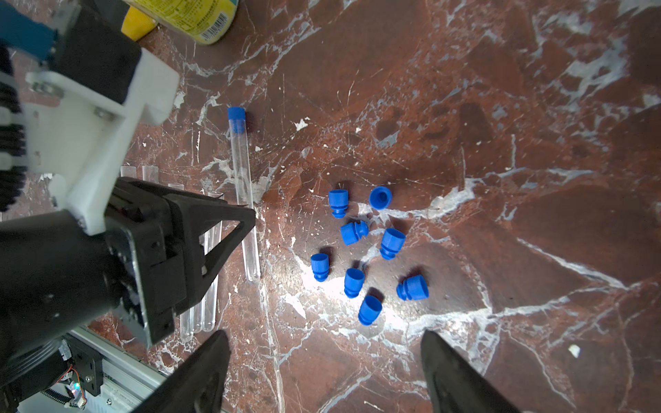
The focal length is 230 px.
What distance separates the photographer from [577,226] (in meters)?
0.142

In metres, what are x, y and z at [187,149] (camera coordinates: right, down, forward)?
(-0.152, -0.061, 0.261)

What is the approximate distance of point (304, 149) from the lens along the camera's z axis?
0.207 meters

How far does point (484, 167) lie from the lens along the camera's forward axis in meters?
0.157

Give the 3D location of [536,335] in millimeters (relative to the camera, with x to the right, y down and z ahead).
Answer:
(143, 80, 156)

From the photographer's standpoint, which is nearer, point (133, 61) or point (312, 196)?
point (133, 61)

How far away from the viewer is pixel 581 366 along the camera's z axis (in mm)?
148

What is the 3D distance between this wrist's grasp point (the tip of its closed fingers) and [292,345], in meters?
0.161

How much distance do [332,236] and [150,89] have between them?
15.3 cm

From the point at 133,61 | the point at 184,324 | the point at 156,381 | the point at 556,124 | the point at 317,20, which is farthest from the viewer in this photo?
the point at 156,381

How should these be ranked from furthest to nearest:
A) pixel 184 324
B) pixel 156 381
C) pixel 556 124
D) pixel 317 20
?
pixel 156 381
pixel 184 324
pixel 317 20
pixel 556 124

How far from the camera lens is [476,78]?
15.4 centimetres

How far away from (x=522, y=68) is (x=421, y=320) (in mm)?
174

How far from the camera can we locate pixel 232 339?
0.263m

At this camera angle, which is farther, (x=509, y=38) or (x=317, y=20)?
(x=317, y=20)

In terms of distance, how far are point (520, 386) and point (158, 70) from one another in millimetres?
294

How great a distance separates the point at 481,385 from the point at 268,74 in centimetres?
23.7

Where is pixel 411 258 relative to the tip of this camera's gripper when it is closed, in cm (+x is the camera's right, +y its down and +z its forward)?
(6.8, -1.4, 8.6)

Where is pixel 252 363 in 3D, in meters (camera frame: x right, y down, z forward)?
(-0.077, 0.160, 0.255)

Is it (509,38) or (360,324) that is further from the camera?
(360,324)

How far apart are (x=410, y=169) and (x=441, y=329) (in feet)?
0.383

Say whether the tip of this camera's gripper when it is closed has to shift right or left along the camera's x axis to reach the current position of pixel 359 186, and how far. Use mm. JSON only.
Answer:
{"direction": "right", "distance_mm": 30}

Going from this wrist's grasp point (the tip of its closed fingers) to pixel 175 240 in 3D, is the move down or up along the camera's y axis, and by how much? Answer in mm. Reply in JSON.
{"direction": "up", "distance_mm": 34}

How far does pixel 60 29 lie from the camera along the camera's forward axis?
98 mm

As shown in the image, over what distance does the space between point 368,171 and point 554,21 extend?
0.442 feet

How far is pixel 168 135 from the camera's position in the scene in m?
0.270

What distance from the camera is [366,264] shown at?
0.641 ft
